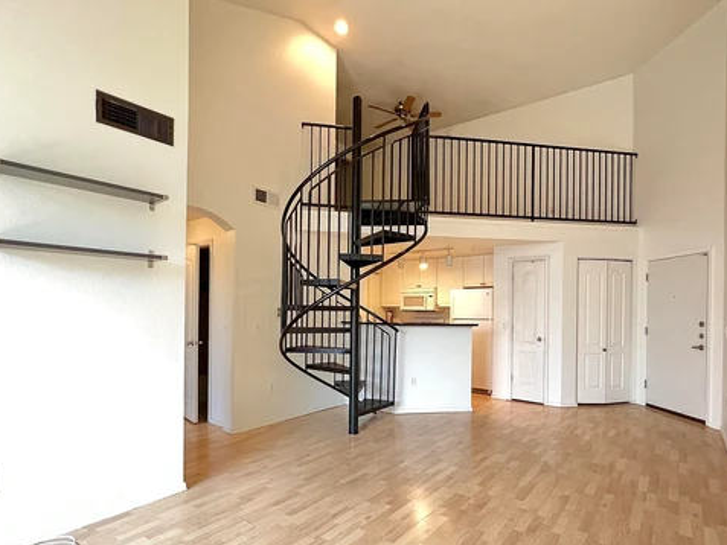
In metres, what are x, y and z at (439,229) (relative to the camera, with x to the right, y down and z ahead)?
(1.01, -0.54, 5.77)

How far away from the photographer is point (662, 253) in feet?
18.1

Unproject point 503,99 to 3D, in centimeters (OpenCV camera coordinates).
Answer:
(241, -289, 764)

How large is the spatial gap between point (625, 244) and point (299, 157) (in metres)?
4.55

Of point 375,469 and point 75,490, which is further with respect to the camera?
point 375,469

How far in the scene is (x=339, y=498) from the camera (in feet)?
9.80

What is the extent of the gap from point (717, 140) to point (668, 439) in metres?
3.36

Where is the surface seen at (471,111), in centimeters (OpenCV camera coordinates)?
(199, -286, 818)

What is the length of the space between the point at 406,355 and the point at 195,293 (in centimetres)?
267

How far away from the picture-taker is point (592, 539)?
2.32 metres

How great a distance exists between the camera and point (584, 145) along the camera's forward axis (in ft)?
22.6

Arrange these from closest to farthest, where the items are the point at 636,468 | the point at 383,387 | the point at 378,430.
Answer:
the point at 636,468
the point at 378,430
the point at 383,387

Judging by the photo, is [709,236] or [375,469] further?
[709,236]

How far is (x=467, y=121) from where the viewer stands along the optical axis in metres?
8.50

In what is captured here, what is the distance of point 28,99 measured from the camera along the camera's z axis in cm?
266

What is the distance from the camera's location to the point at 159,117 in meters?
3.25

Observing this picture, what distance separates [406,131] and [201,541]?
801cm

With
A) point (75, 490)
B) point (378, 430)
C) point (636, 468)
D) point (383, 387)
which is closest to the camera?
point (75, 490)

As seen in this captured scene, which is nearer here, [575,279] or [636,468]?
[636,468]

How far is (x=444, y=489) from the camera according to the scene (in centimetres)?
310

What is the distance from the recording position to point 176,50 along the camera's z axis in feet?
11.0

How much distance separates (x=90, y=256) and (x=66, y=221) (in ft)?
0.74

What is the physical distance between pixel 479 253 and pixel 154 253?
5687 mm
